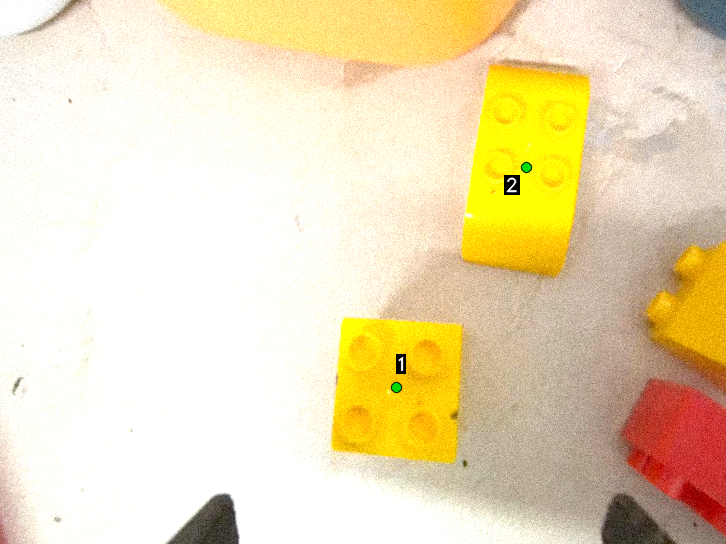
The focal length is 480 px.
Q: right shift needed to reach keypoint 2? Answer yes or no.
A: yes
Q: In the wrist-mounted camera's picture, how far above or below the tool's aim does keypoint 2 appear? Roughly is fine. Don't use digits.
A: five centimetres up
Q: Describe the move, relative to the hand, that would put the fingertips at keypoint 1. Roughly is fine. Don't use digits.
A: zero centimetres left, one centimetre up, three centimetres forward
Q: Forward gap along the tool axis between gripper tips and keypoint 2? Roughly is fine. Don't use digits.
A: eight centimetres
